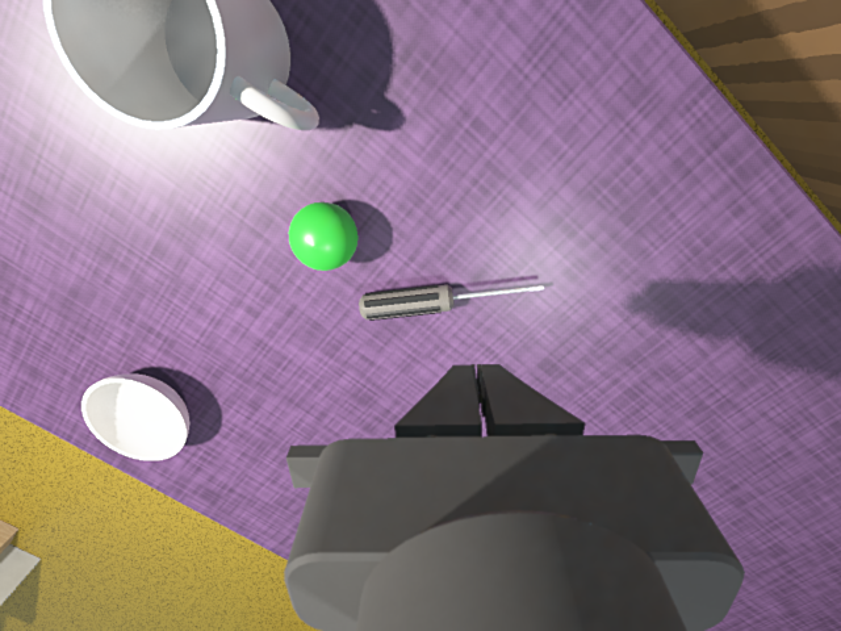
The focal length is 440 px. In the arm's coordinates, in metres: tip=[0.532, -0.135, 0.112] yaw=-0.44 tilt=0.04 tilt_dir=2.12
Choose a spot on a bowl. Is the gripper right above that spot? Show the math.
Bowl: at (137, 416)
Where the gripper would land: (464, 247)
Offset right in the image ≈ -0.301 m
Offset up in the image ≈ -0.153 m
Image right, in the arm's axes = (cos(yaw), sin(yaw)) = (cos(-0.44), sin(-0.44)) = (0.905, -0.426)
Image up, in the arm's axes = (-sin(yaw), cos(yaw)) = (0.426, 0.905)
Move = offset right × image right + offset up × image up = -0.301 × (0.905, -0.426) + (-0.153) × (0.426, 0.905) = (-0.338, -0.010) m
New position = tip + move = (0.532, -0.135) + (-0.338, -0.010) = (0.194, -0.145) m
Length of the move = √((-0.338)² + (-0.010)²) = 0.338 m
Lined up (within 0.02 m)? 0.338 ≥ 0.02, so no
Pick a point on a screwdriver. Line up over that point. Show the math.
Screwdriver: at (418, 301)
Where the gripper would land: (464, 247)
Offset right in the image ≈ -0.034 m
Offset up in the image ≈ -0.034 m
Image right, in the arm's axes = (cos(yaw), sin(yaw)) = (cos(-0.44), sin(-0.44)) = (0.905, -0.426)
Image up, in the arm's axes = (-sin(yaw), cos(yaw)) = (0.426, 0.905)
Move = offset right × image right + offset up × image up = -0.034 × (0.905, -0.426) + (-0.034) × (0.426, 0.905) = (-0.045, -0.016) m
New position = tip + move = (0.532, -0.135) + (-0.045, -0.016) = (0.487, -0.151) m
Length of the move = √((-0.045)² + (-0.016)²) = 0.048 m
Lined up to begin with (within 0.02 m)? 0.048 ≥ 0.02, so no
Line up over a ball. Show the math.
Ball: at (323, 235)
Where the gripper would land: (464, 247)
Offset right in the image ≈ -0.089 m
Offset up in the image ≈ 0.024 m
Image right, in the arm's axes = (cos(yaw), sin(yaw)) = (cos(-0.44), sin(-0.44)) = (0.905, -0.426)
Image up, in the arm's axes = (-sin(yaw), cos(yaw)) = (0.426, 0.905)
Move = offset right × image right + offset up × image up = -0.089 × (0.905, -0.426) + 0.024 × (0.426, 0.905) = (-0.070, 0.060) m
New position = tip + move = (0.532, -0.135) + (-0.070, 0.060) = (0.462, -0.075) m
Length of the move = √((-0.070)² + 0.060²) = 0.092 m
Lined up to begin with (within 0.02 m)? 0.092 ≥ 0.02, so no
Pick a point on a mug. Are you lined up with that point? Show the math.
Mug: at (178, 61)
Where the gripper would land: (464, 247)
Offset right in the image ≈ -0.176 m
Offset up in the image ≈ 0.126 m
Image right, in the arm's axes = (cos(yaw), sin(yaw)) = (cos(-0.44), sin(-0.44)) = (0.905, -0.426)
Image up, in the arm's axes = (-sin(yaw), cos(yaw)) = (0.426, 0.905)
Move = offset right × image right + offset up × image up = -0.176 × (0.905, -0.426) + 0.126 × (0.426, 0.905) = (-0.106, 0.189) m
New position = tip + move = (0.532, -0.135) + (-0.106, 0.189) = (0.426, 0.054) m
Length of the move = √((-0.106)² + 0.189²) = 0.217 m
Lined up (within 0.02 m)? 0.217 ≥ 0.02, so no
